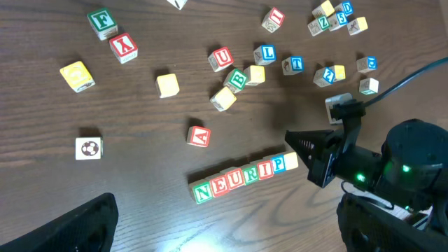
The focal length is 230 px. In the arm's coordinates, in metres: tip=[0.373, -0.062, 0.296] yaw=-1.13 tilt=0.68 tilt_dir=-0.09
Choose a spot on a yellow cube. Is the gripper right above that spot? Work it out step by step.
Yellow cube: at (166, 84)
Spot straight below the gripper: (153, 166)
Offset right in the picture ≈ 0.011 m
Offset up in the picture ≈ 0.132 m
Picture right, in the arm's axes = (cos(yaw), sin(yaw)) = (cos(-1.13), sin(-1.13)) = (0.427, -0.904)
Picture up, in the arm's axes = (-sin(yaw), cos(yaw)) = (0.904, 0.427)
Move = offset right × picture right + offset up × picture up = 0.011 × (0.427, -0.904) + 0.132 × (0.904, 0.427) = (0.124, 0.046) m
Target = tip + move = (0.373, -0.062) + (0.124, 0.046) = (0.497, -0.016) m
Length of the move = √(0.124² + 0.046²) = 0.132 m
Lined up (within 0.02 m)? 0.132 ≥ 0.02, so no
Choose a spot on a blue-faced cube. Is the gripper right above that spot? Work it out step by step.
Blue-faced cube: at (264, 55)
Spot straight below the gripper: (153, 166)
Offset right in the picture ≈ 0.192 m
Offset up in the picture ≈ 0.209 m
Picture right, in the arm's axes = (cos(yaw), sin(yaw)) = (cos(-1.13), sin(-1.13)) = (0.427, -0.904)
Picture up, in the arm's axes = (-sin(yaw), cos(yaw)) = (0.904, 0.427)
Move = offset right × picture right + offset up × picture up = 0.192 × (0.427, -0.904) + 0.209 × (0.904, 0.427) = (0.271, -0.084) m
Target = tip + move = (0.373, -0.062) + (0.271, -0.084) = (0.644, -0.146) m
Length of the move = √(0.271² + (-0.084)²) = 0.284 m
Lined up (within 0.02 m)? 0.284 ≥ 0.02, so no
